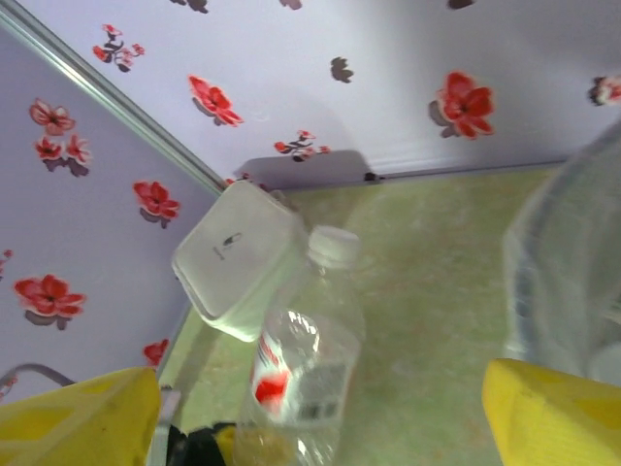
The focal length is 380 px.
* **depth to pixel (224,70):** 59.7 centimetres
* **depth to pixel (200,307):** 63.1 centimetres
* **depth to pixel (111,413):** 7.4 centimetres
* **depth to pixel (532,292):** 19.1 centimetres
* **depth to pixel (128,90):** 72.8 centimetres
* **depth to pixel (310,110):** 61.1 centimetres
